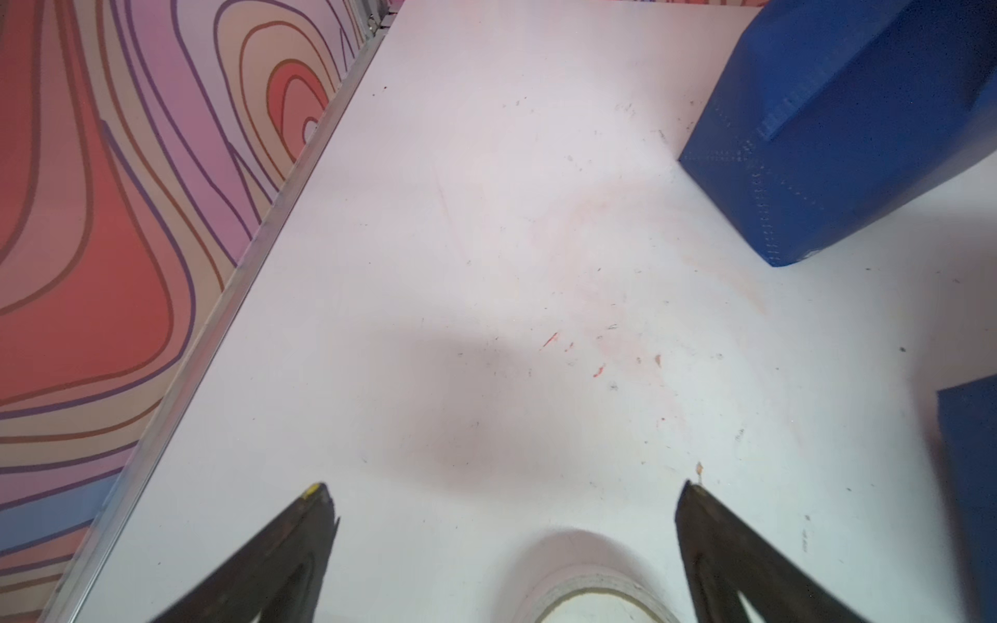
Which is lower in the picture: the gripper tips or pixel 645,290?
The gripper tips.
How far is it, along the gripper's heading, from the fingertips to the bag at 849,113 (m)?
0.139 m.
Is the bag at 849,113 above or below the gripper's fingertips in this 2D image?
Above.
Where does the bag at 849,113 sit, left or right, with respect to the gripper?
Right.
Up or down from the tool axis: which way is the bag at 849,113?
Up.
